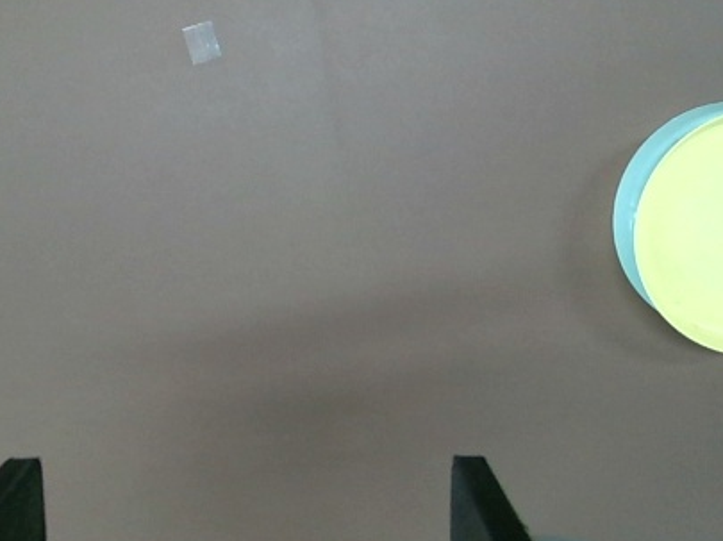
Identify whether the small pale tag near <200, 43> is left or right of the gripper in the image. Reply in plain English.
With the gripper as reference, the small pale tag near <200, 43> sits to the left.
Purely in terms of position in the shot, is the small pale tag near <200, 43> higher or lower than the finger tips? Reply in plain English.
In the shot, the small pale tag near <200, 43> appears higher than the finger tips.
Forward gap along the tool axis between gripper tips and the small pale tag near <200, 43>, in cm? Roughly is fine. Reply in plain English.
Along the tool axis, the small pale tag near <200, 43> sits beyond the tool tip by 39 cm.
